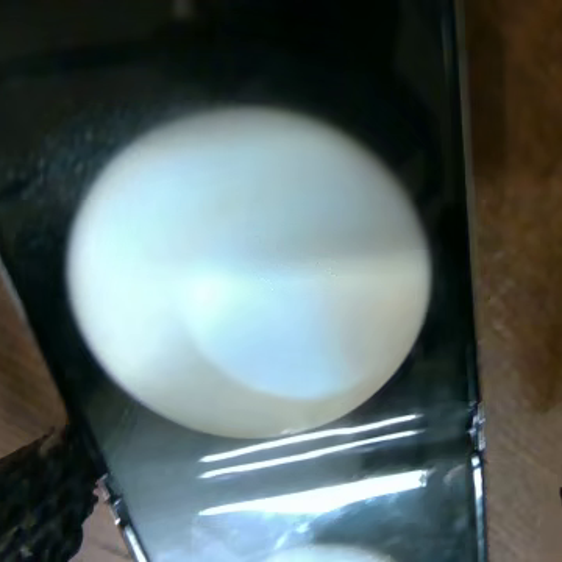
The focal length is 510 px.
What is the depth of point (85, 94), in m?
0.073
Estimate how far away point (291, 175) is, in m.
0.077
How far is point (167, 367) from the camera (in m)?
0.085
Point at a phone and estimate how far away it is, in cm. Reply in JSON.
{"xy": [47, 78], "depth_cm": 7.2}
